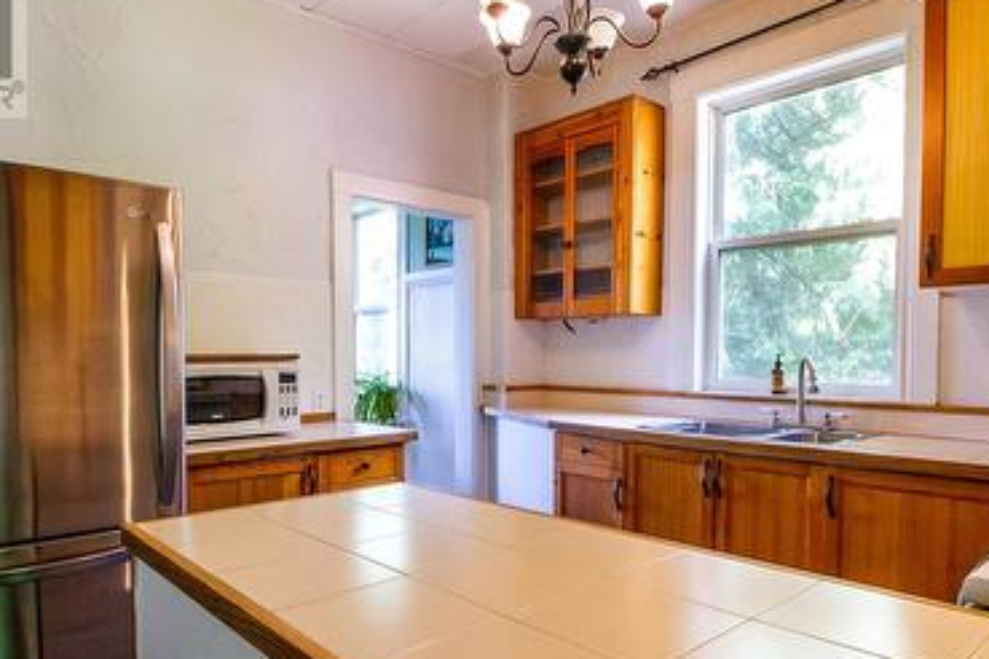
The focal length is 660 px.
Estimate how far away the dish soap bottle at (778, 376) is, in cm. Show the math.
Endpoints: (778, 353), (782, 394)
Actual size: about 17.9 cm
Size in pixels = sqrt((782 - 778)^2 + (394 - 353)^2) = 41 px
Depth = focal length * actual size / size in pixels = 660 * 17.9 / 41 = 288.1 cm
